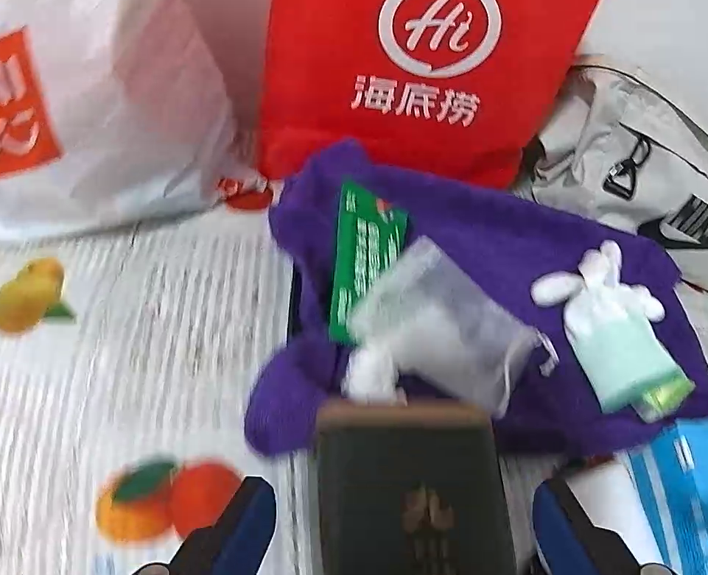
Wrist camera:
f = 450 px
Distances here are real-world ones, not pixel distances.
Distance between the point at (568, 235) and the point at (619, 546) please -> 13.8 inches.
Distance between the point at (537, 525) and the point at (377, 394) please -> 5.6 inches.
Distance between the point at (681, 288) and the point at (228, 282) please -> 18.3 inches.
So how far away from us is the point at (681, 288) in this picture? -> 16.3 inches.
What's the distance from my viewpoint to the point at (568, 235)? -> 14.7 inches.
